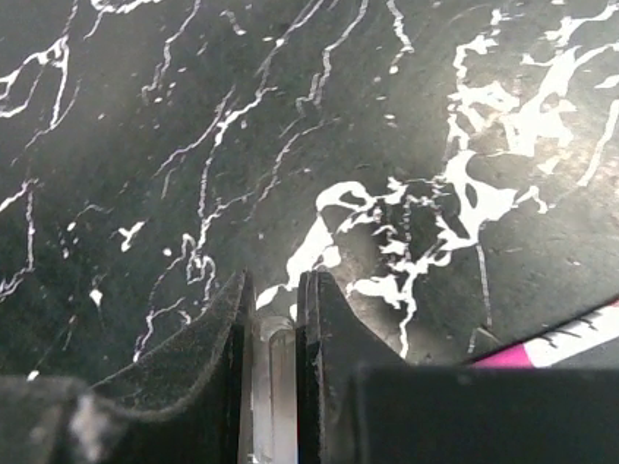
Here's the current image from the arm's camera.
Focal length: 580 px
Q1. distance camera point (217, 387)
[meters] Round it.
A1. 0.08 meters.

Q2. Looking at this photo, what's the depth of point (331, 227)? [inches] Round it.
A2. 9 inches.

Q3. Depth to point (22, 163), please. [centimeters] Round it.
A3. 27 centimeters.

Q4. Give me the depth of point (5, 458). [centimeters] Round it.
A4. 3 centimeters.

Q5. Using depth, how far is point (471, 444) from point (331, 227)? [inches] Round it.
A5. 8 inches.

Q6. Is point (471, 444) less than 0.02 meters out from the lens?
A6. No.

